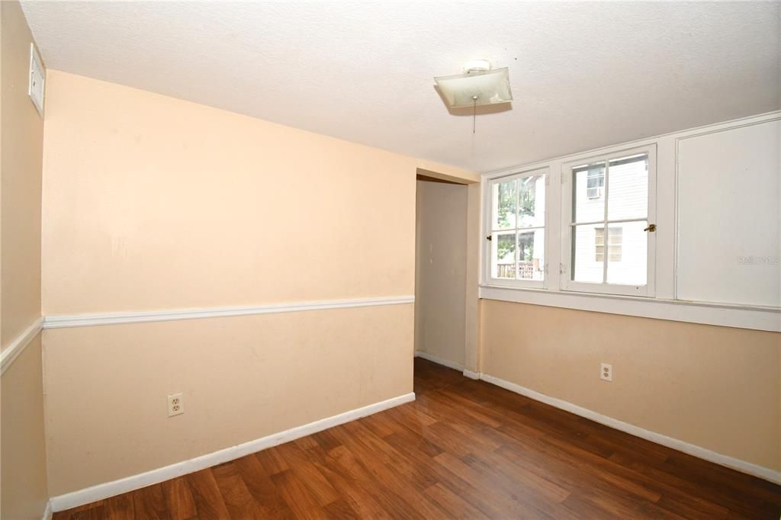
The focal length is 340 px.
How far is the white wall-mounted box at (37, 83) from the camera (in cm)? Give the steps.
Endpoints: (36, 48), (36, 110)
Real span: about 26.7 cm
Span in the image = 110 - 48 = 62 px
Depth = focal length * real span / span in the image = 340 * 26.7 / 62 = 146.4 cm
